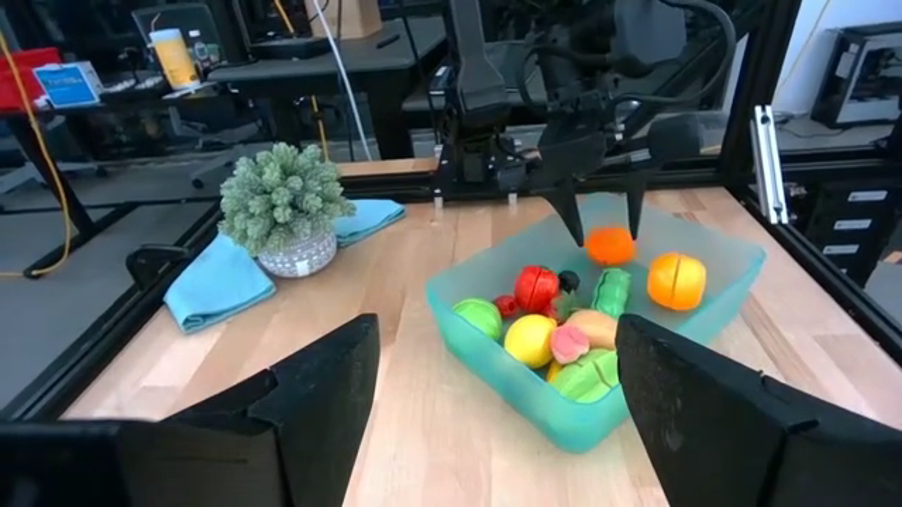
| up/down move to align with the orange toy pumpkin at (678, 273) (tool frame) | down: 0.10 m |
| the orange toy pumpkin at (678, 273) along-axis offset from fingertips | 0.29 m |
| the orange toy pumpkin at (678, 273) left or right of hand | right |
